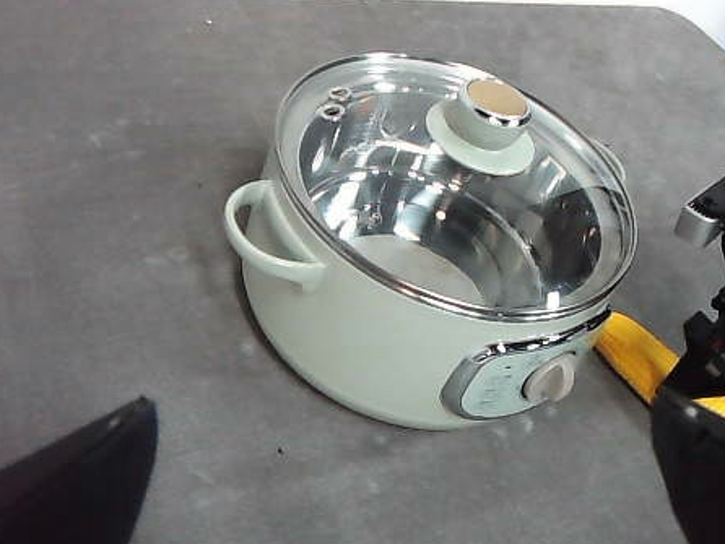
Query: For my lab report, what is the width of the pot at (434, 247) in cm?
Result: My estimate is 21.9 cm.
